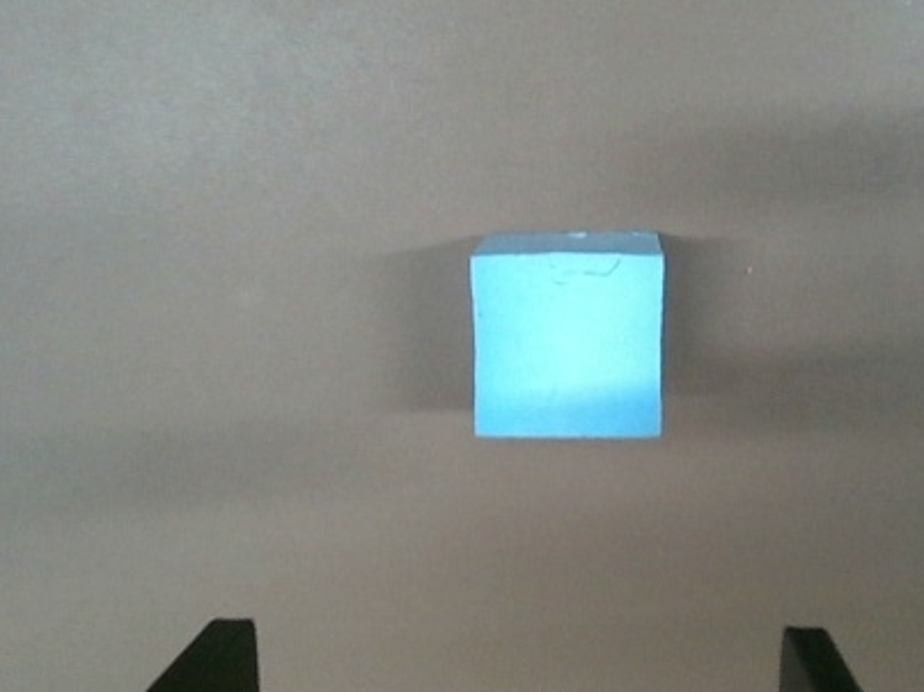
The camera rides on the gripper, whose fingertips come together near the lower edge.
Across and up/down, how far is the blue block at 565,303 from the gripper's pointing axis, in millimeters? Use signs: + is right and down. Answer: (7, -64)
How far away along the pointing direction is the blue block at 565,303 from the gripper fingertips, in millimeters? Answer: 113
